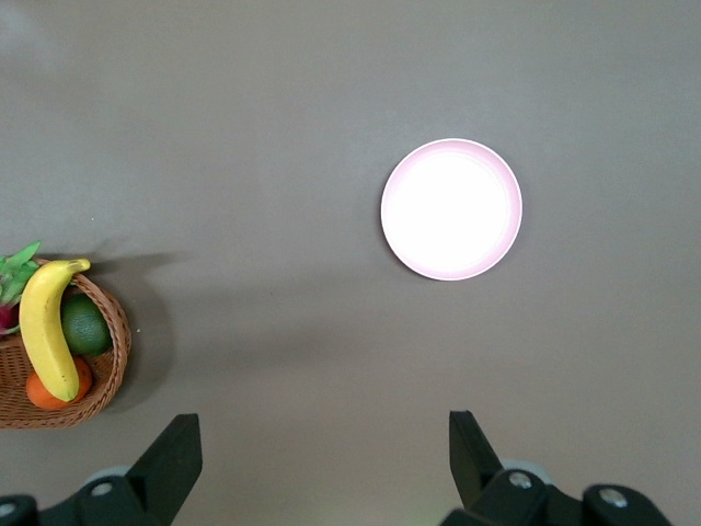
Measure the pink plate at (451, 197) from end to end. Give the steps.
Physical size ~ 19.6 cm
Opposite edges: (451, 138), (451, 279)
Size in pixels = 279 - 138 = 141 px
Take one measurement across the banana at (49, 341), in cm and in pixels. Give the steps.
Physical size ~ 16.8 cm
Opposite edges: (45, 387), (57, 259)
Size in pixels = sqrt((57 - 45)**2 + (387 - 259)**2) = 129 px
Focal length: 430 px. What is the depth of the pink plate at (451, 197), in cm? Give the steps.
Depth = focal length * physical size / size in pixels = 430 * 19.6 / 141 = 59.8 cm
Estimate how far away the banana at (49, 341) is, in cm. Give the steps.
Depth = focal length * physical size / size in pixels = 430 * 16.8 / 129 = 56.0 cm
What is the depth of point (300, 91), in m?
0.593
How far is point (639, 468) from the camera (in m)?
0.655
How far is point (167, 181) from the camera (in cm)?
61.4
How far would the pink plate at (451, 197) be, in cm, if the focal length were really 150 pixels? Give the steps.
Depth = focal length * physical size / size in pixels = 150 * 19.6 / 141 = 20.9 cm
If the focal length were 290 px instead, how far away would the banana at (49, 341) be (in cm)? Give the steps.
Depth = focal length * physical size / size in pixels = 290 * 16.8 / 129 = 37.8 cm
